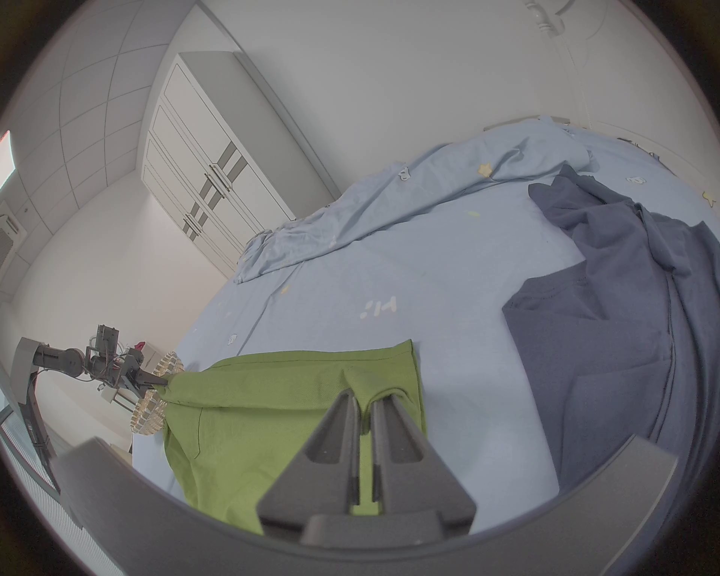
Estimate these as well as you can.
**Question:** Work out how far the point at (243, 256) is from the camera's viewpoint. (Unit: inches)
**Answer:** 39.7 in

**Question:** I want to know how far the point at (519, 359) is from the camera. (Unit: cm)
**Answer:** 12.3 cm

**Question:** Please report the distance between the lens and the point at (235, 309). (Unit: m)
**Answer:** 0.590 m

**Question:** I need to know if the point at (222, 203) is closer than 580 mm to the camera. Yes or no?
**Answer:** No

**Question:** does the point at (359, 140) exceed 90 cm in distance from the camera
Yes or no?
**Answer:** Yes

